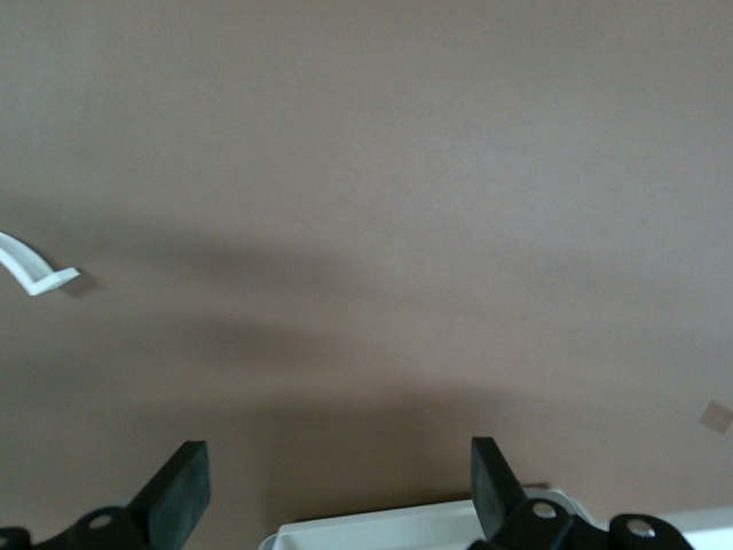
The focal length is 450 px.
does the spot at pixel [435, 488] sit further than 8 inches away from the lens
yep
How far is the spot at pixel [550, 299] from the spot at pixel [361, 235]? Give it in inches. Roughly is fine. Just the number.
7
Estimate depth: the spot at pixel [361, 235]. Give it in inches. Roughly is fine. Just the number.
14
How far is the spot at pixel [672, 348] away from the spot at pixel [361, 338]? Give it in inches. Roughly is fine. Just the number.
11
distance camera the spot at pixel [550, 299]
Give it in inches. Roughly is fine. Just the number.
15
